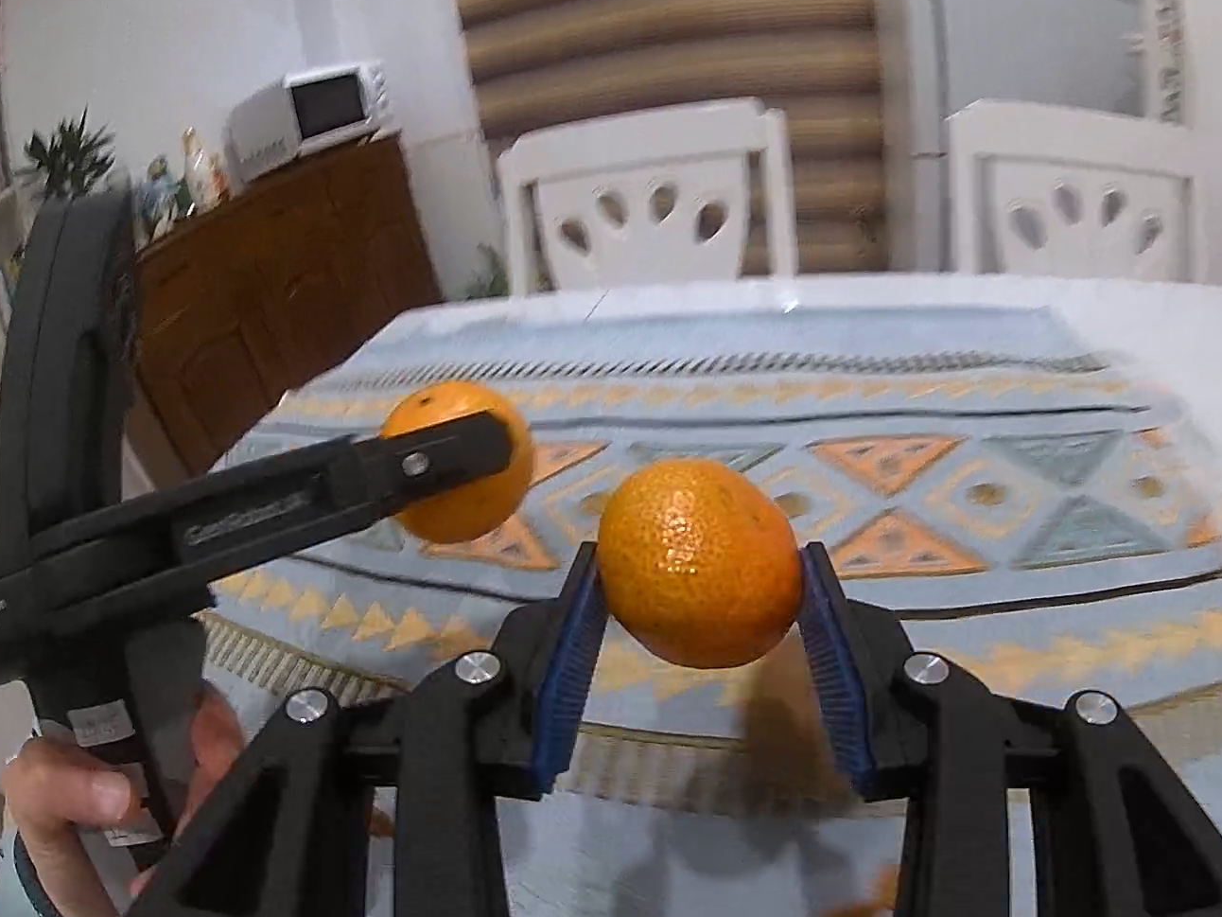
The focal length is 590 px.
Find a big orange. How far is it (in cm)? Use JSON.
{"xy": [700, 573], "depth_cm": 9.9}
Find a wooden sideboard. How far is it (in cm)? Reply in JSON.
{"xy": [259, 294], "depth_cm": 110.0}
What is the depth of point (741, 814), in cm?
16.4
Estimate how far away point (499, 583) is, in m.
0.27
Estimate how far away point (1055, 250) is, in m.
0.57
